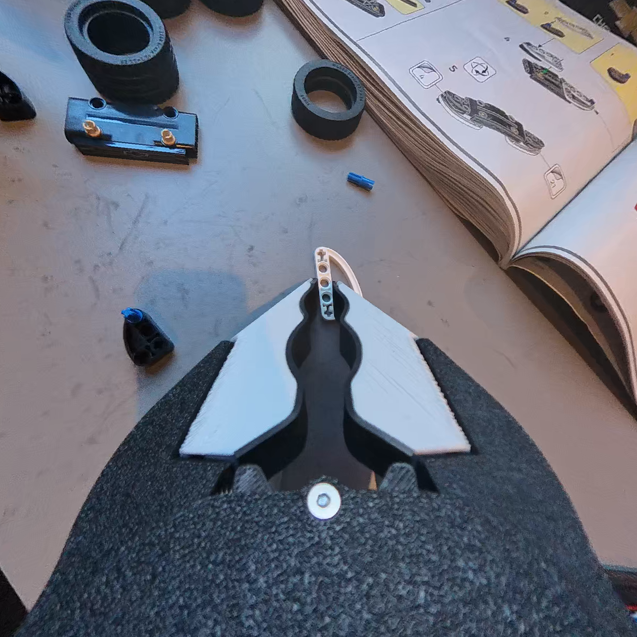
From this vantage point, how far off is the loose blue pin at column 360, row 182? (Unit: inches) Roughly 6.6 inches.
Estimate the true distance between the open instruction booklet at column 467, row 80 and the loose blue pin at column 360, row 182. (Unit: inches) About 3.6 inches.
how far is it the spot at column 327, row 268 to the spot at column 42, row 31
(Unit: inches) roughly 7.5 inches
Between the spot at column 215, row 155 and the spot at column 575, row 94, what's the distance? (Unit: inches) Estimated: 9.0 inches.
What's the depth of the open instruction booklet at column 467, row 80 in this frame? (Unit: inches) It's 6.7 inches away.
distance camera the spot at column 42, row 31
(Unit: inches) Its depth is about 6.0 inches.
which is deeper the spot at column 575, row 94 or the spot at column 327, row 268 The spot at column 575, row 94, it's more distant.
